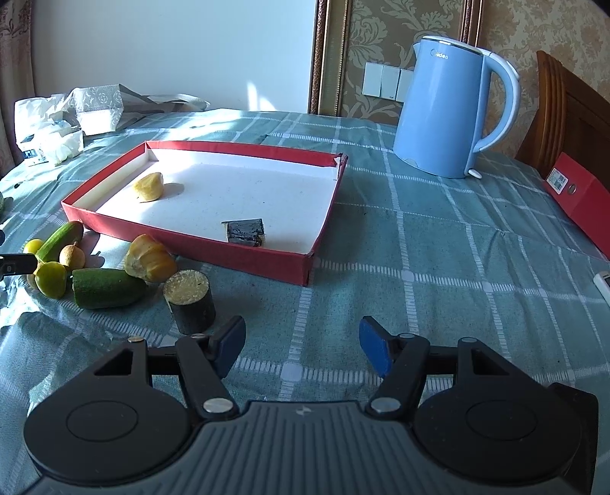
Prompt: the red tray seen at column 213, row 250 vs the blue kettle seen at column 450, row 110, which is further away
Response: The more distant is the blue kettle.

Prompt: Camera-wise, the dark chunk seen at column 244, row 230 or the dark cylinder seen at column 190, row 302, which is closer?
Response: Should be the dark cylinder.

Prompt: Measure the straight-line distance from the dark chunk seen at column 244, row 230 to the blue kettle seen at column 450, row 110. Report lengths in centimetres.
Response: Around 37.1 centimetres.

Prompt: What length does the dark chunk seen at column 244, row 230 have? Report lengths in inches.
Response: I'd guess 1.2 inches.

